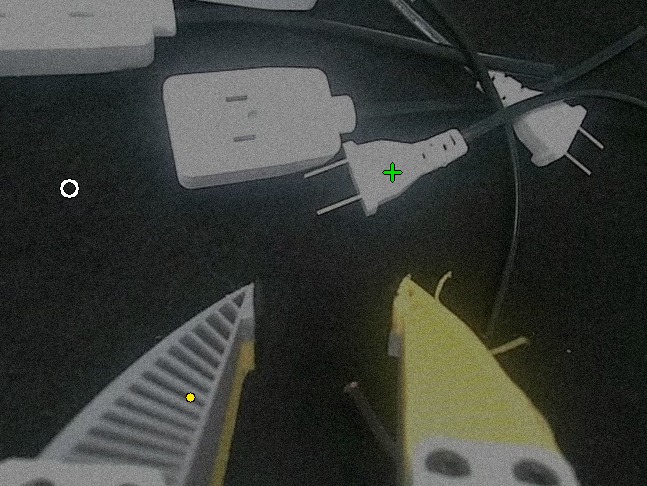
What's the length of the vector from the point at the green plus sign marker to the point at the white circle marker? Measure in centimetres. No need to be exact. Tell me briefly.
It comes to 10cm.

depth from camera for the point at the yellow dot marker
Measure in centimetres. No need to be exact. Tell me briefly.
Roughly 9cm from the viewpoint.

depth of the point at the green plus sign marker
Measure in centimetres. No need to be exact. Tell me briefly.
Maybe 16cm.

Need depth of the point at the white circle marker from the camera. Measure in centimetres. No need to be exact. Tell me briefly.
16cm or so.

